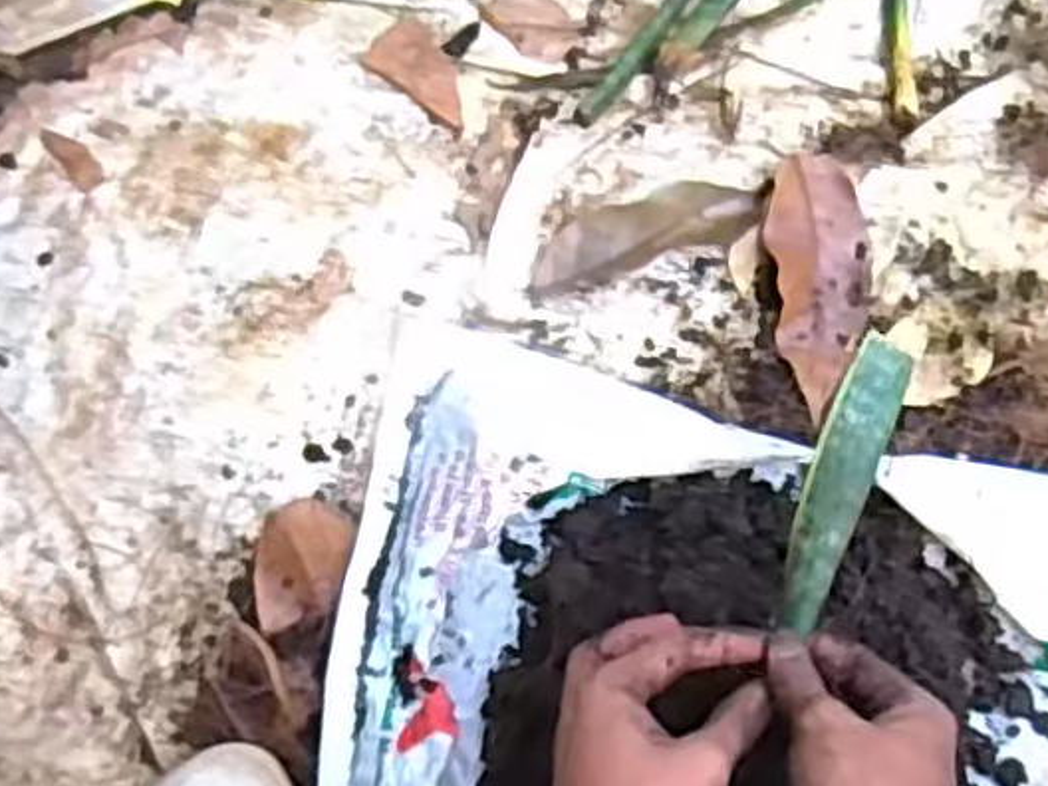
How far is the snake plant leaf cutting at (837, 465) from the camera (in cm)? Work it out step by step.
Opposite edges: (890, 341), (783, 630)
Real span ≈ 13.8 cm
Span in pixels = √((890 - 783)² + (630 - 341)²) = 308 px
Focal length ≈ 1260 px
Depth = focal length × real span / span in pixels = 1260 × 13.8 / 308 = 56.5 cm
